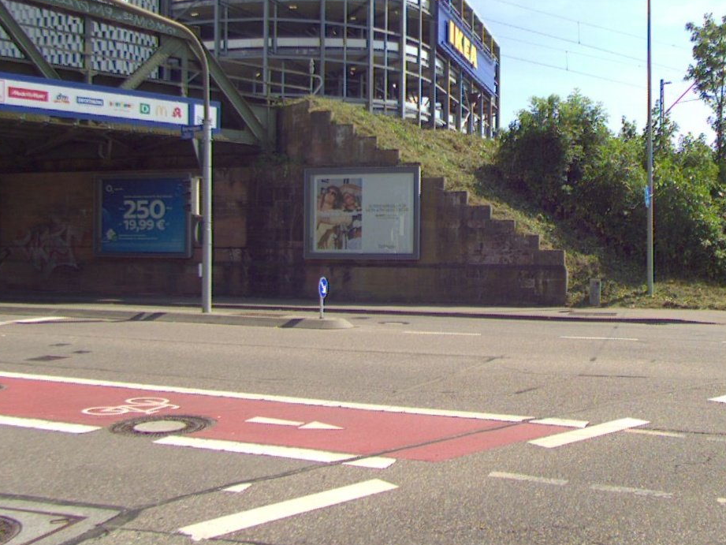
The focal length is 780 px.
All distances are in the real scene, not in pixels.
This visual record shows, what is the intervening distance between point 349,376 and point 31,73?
1800 centimetres

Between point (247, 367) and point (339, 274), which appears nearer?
point (247, 367)

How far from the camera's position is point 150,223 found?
1092 inches

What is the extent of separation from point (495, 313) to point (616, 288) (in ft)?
15.8

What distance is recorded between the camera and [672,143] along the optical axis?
1075 inches

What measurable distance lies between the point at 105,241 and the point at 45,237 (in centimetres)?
286

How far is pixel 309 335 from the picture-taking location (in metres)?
14.6

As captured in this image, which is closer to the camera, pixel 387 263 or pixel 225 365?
pixel 225 365

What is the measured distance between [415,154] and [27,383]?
1786 centimetres

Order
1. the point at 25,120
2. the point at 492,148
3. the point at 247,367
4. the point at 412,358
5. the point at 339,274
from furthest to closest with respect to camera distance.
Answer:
the point at 492,148 > the point at 339,274 > the point at 25,120 > the point at 412,358 > the point at 247,367

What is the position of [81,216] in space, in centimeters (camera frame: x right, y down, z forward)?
(-1002, -193, 2911)

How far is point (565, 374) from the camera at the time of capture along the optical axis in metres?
9.70

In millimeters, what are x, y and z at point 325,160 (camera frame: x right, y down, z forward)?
(-1160, -3495, 25546)

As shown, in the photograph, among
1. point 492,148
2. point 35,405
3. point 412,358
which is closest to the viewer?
point 35,405

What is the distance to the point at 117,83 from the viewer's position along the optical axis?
2478 centimetres

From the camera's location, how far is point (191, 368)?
10510mm

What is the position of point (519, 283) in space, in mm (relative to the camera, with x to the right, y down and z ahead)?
(4734, 323, 23159)

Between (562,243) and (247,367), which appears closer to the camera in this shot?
(247,367)

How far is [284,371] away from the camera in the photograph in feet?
33.3

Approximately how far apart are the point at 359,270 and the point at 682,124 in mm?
13619

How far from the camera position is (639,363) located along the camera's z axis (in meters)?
10.5

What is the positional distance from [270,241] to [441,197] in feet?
19.7

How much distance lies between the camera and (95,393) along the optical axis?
876cm
